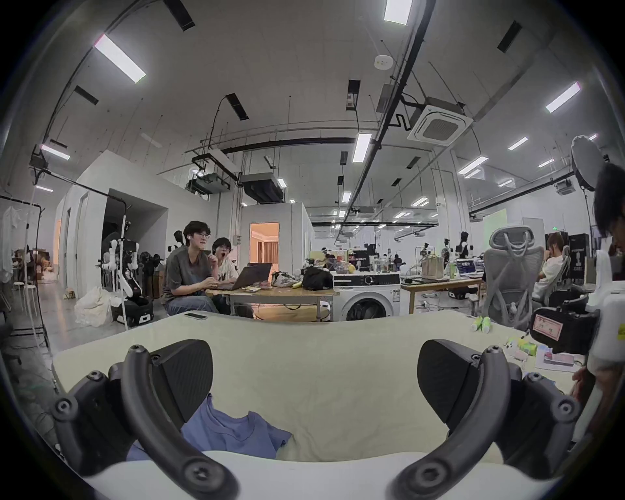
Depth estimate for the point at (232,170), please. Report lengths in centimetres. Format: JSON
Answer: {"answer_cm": 445.6}
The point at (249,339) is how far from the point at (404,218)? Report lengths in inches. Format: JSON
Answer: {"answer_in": 360.7}
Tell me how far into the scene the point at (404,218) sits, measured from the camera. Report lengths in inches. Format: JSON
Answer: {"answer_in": 328.3}
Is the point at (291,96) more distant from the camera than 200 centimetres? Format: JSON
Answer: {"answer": true}
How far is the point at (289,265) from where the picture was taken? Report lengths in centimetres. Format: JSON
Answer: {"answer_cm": 639.5}
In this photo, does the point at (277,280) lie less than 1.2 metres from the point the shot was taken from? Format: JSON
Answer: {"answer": false}
